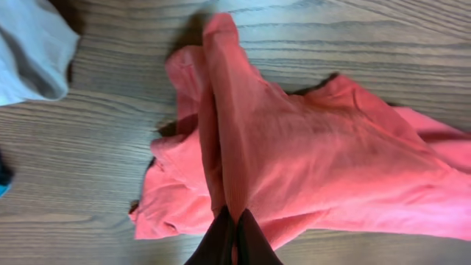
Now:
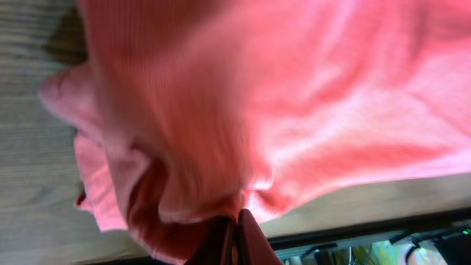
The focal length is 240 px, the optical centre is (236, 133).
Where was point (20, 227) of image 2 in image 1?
[90, 248]
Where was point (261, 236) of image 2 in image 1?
on the gripper
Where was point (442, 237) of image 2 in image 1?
out of view
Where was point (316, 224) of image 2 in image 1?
out of view
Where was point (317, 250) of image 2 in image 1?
out of view
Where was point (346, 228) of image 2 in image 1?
out of view
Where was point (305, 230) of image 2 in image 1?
out of view
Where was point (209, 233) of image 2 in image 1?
on the gripper
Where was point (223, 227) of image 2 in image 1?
on the gripper
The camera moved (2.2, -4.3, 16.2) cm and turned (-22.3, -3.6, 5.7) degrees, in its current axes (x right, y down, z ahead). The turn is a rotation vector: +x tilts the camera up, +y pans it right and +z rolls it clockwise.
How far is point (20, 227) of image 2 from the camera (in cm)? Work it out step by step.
In image 1: (90, 248)
Lens distortion: small
With the camera's turn undone = (90, 248) rotated by (22.3, 3.6, -5.7) degrees = (130, 156)
Parallax in x = 130 - 20 = 110 px
Pixels from centre = 130 - 236 = -106 px
Depth = (focal length × move right - pixels from centre × move ahead) / parallax = (240 × 2.2 - (-106) × 16.2) / 110 = (528 - (-1717.2)) / 110 = 2245.2 / 110 = 20.4 cm
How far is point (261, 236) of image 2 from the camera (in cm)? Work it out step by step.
In image 1: it moves with the camera, so can't triangulate
Depth ≈ 6.8 cm
